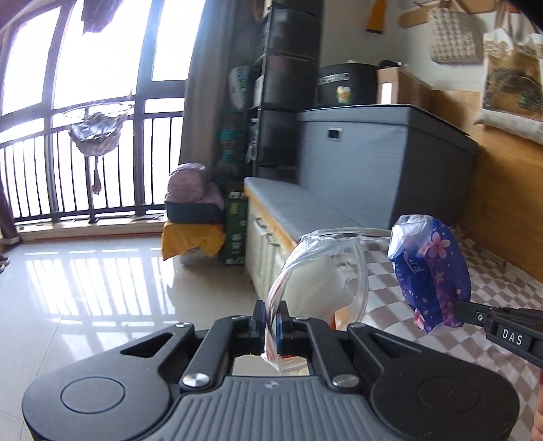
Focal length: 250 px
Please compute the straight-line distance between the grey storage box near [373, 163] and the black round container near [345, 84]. 43.9cm
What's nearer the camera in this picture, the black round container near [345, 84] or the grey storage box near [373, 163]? the grey storage box
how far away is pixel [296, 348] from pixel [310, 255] 7.4cm
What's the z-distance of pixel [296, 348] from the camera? 9.6cm
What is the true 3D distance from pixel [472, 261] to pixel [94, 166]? 164.4cm
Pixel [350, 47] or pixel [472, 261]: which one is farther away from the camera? pixel [350, 47]
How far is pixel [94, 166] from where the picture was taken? 104.9cm
